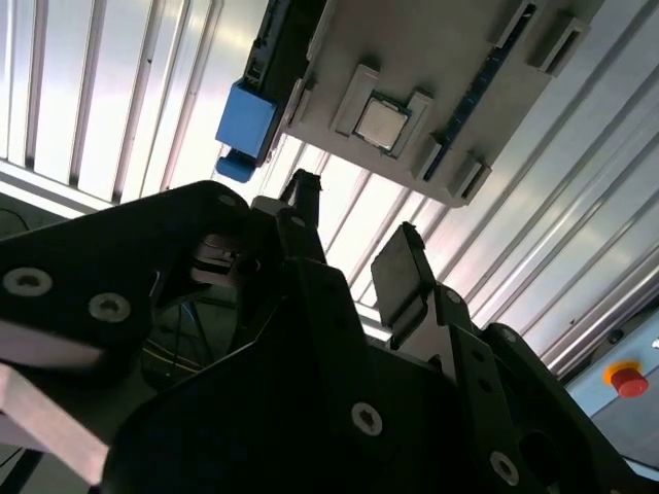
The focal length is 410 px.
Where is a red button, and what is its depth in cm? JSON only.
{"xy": [628, 381], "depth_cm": 39.5}
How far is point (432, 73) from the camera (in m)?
0.307
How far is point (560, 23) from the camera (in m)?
0.278
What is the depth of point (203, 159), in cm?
35.9
